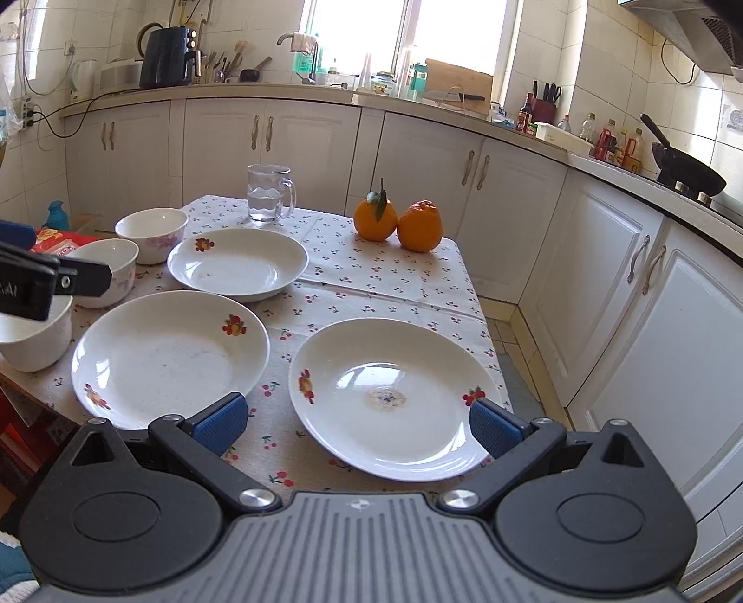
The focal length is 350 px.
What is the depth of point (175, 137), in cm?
118.4
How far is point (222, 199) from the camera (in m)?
0.68
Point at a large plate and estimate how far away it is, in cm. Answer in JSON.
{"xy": [244, 265], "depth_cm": 45.5}
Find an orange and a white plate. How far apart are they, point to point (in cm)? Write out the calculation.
Orange: pixel (419, 225), depth ≈ 56.8 cm
White plate: pixel (166, 352), depth ≈ 28.6 cm
Difference across the image ≈ 33.9 cm
Depth difference = 56.8 − 28.6 = 28.2 cm
Distance = √(difference across the image² + depth difference²) = √(33.9² + 28.2²) = 44.1 cm
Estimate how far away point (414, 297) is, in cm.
46.3
